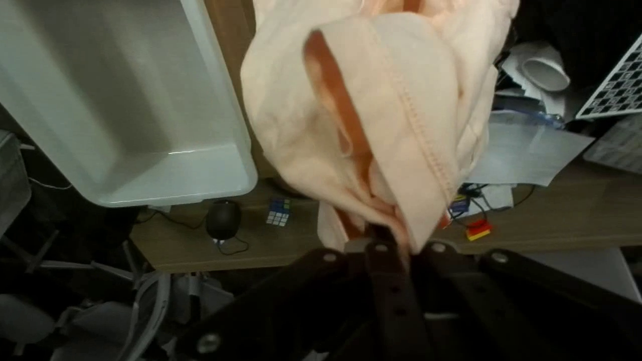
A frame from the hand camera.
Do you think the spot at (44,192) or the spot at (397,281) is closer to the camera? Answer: The spot at (397,281).
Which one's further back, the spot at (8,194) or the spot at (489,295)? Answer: The spot at (8,194).
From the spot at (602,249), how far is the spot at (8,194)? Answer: ~2.67 metres.
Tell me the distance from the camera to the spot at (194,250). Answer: ~1.29 metres.
